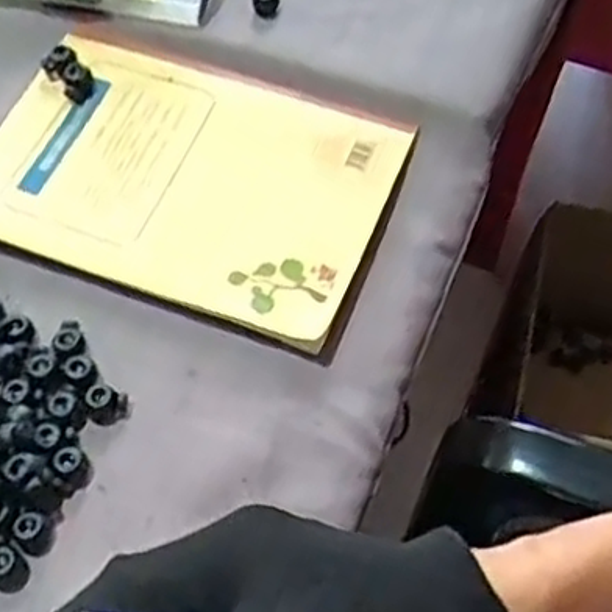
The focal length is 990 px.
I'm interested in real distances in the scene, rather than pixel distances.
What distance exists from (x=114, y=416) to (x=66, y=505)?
4.5 cm

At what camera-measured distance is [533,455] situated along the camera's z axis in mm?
476

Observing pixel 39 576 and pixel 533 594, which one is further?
pixel 39 576

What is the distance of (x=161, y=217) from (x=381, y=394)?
0.482ft

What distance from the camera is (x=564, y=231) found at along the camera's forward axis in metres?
0.935

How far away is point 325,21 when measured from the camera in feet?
1.851

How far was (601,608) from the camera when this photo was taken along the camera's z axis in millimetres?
312

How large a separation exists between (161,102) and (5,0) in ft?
0.407

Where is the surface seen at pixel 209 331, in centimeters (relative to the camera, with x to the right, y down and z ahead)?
(-4.6, 1.2, 47.7)

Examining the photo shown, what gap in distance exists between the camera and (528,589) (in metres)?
0.297

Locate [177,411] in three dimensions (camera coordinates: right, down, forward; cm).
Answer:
(-5.9, 4.8, 45.5)

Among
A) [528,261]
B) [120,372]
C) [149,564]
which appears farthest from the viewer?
[528,261]

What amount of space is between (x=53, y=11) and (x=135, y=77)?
6.9 cm

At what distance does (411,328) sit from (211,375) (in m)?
0.099

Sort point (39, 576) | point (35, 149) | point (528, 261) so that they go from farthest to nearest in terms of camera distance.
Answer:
1. point (528, 261)
2. point (35, 149)
3. point (39, 576)

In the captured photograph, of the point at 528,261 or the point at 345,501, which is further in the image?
the point at 528,261

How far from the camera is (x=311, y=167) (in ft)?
1.691

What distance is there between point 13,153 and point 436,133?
225 mm

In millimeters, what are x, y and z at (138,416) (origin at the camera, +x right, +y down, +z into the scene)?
(-77, 50, 454)

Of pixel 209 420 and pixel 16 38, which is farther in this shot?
pixel 16 38

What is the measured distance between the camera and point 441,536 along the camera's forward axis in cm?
29.8

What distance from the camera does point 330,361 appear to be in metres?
0.464

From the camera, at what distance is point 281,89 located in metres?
0.543
